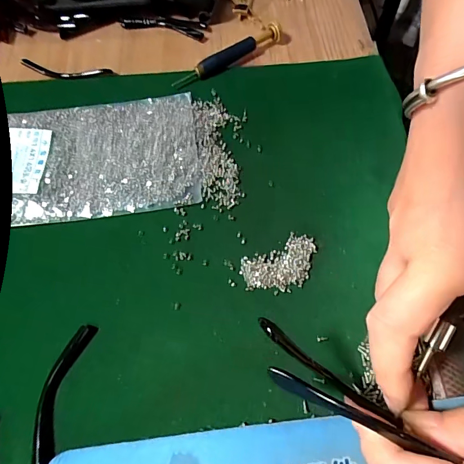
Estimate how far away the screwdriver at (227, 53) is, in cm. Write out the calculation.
Edge pixels: (172, 86), (280, 29)
True size across the view: about 9.1 cm
Size in the image = sqrt((280 - 172)^2 + (86 - 29)^2) = 122 px
Focal length: about 390 px
Distance from the camera = focal length * true size / size in the image = 390 * 9.1 / 122 = 29.1 cm
